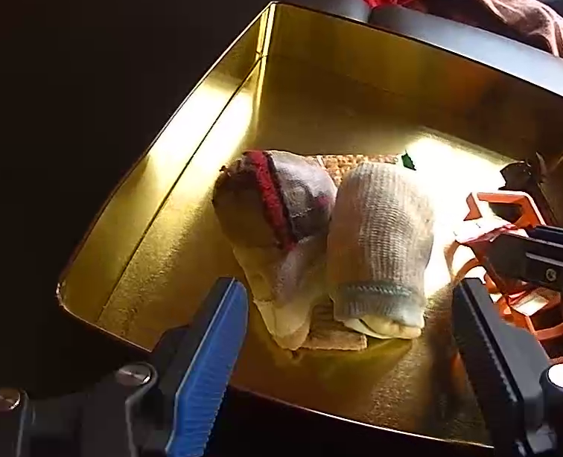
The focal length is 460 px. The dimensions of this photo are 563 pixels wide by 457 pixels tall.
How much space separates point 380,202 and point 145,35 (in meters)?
0.304

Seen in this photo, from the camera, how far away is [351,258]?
170 mm

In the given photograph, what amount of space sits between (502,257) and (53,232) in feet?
0.776

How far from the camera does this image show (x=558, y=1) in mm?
825

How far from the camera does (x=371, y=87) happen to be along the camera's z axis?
346 millimetres

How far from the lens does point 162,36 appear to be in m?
0.375

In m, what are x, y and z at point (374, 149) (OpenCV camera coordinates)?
(0.063, -0.053, 0.305)

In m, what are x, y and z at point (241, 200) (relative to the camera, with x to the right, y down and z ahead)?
(-0.017, -0.011, 0.189)

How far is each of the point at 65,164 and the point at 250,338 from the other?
0.167 m

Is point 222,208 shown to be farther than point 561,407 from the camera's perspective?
Yes

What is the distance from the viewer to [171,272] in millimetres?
230

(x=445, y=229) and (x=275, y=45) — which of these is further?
(x=275, y=45)

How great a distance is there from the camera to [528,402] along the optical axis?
70 millimetres

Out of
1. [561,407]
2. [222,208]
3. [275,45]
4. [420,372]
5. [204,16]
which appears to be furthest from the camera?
[204,16]

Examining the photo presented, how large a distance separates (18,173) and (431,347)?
0.271 metres

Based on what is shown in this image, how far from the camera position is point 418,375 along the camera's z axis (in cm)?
21.3

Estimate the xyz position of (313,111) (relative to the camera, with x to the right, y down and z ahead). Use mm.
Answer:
(23, -84, 322)

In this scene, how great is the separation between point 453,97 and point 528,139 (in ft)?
0.245

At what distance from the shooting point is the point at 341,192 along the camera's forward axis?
0.188 meters

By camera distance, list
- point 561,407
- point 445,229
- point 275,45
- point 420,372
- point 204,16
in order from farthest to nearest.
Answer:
1. point 204,16
2. point 275,45
3. point 445,229
4. point 420,372
5. point 561,407

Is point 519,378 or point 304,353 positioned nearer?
point 519,378

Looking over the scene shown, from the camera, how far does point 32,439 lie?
0.072m

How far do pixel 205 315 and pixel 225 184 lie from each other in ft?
0.306
